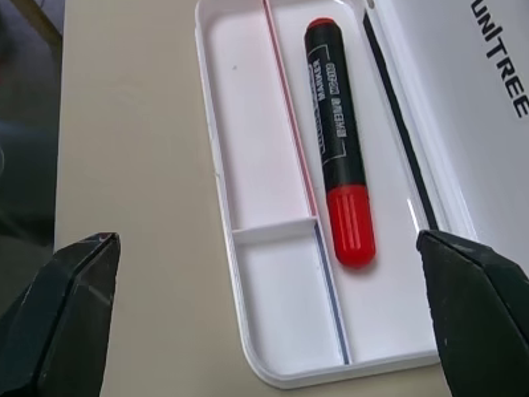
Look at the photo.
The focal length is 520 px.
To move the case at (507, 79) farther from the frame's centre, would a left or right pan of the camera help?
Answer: left
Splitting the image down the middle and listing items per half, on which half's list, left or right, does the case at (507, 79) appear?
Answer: right
